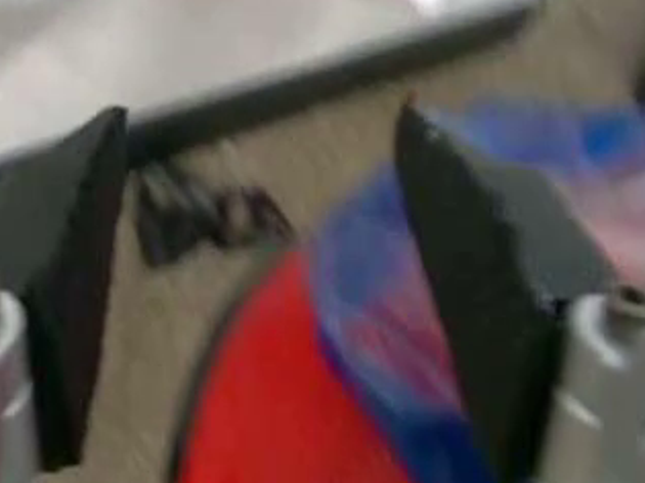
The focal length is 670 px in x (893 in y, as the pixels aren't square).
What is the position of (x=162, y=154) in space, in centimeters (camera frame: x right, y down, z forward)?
(-12.3, -5.0, 49.7)

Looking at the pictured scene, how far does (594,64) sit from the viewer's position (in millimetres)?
844

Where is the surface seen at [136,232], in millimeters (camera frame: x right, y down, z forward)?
(-140, -5, 485)

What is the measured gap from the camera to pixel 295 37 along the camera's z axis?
1.595ft

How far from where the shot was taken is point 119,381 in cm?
43.9

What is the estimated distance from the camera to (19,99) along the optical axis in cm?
35.8

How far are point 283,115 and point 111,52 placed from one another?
0.215m

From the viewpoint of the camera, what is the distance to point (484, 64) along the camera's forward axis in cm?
73.9

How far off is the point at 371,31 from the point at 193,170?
0.554 ft

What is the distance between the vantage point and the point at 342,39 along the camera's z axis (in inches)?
20.95

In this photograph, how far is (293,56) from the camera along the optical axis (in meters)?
0.507

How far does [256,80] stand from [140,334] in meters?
0.167

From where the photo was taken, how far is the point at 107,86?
0.397m

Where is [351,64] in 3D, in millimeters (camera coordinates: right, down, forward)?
(23, -114, 574)

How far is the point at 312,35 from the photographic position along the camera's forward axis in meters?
0.500

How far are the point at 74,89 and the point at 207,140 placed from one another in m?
0.156
